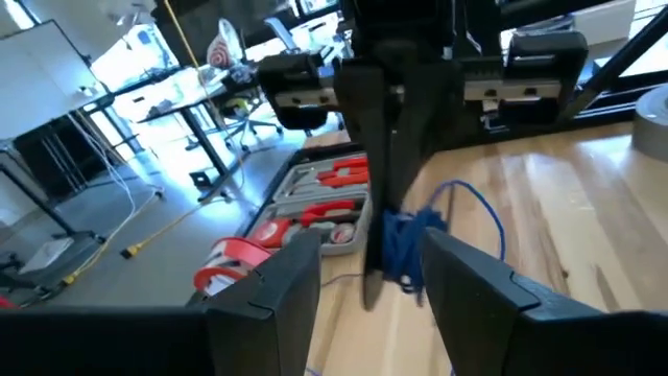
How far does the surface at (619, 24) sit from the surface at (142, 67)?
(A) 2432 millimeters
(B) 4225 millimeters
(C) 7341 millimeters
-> B
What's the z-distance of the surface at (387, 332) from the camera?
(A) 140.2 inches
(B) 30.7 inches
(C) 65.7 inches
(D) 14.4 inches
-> D
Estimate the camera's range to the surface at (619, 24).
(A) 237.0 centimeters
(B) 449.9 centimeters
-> A
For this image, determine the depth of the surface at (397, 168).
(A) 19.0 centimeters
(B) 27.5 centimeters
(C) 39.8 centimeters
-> A
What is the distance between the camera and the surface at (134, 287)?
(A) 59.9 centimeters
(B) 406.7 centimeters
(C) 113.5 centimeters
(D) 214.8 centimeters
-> D
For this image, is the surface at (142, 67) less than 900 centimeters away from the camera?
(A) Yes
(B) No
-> A
